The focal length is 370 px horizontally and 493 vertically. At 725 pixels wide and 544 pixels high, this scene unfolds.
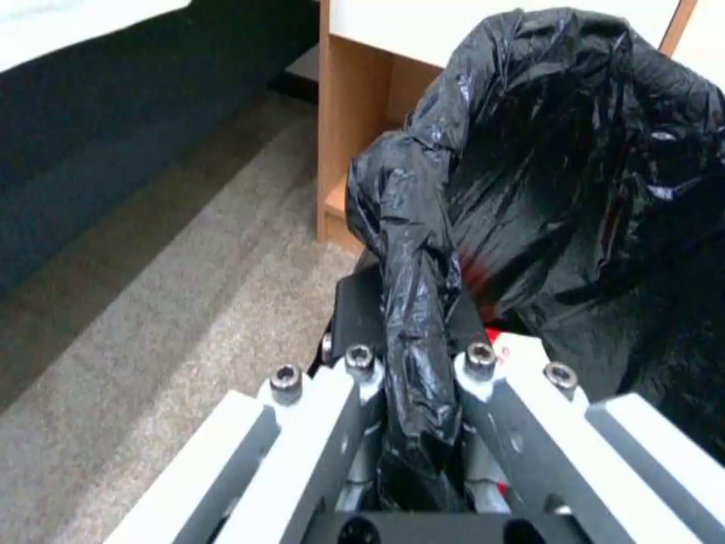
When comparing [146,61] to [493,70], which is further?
[146,61]

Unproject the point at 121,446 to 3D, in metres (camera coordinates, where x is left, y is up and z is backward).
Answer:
(0.293, -0.160, -0.444)

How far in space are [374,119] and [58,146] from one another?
1.849 ft

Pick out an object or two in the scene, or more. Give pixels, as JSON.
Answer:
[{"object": "crinkly black bag", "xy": [559, 167]}]

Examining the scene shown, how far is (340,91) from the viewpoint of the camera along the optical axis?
0.575 m

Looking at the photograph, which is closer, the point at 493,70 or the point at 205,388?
the point at 493,70

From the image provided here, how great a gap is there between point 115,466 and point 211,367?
5.44 inches

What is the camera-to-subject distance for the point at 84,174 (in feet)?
1.155

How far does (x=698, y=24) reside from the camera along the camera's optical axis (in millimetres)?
354

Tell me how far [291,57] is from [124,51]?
13.39 inches

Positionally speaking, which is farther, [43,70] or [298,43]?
[298,43]

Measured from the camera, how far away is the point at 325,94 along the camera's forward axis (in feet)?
1.785

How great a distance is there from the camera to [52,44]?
0.239 metres

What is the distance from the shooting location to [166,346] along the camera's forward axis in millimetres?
530

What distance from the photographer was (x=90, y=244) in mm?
629

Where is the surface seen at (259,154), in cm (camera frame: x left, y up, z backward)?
(23.5, 20.1, -84.4)

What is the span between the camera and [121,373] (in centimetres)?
49.9

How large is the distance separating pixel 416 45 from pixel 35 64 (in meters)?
0.372
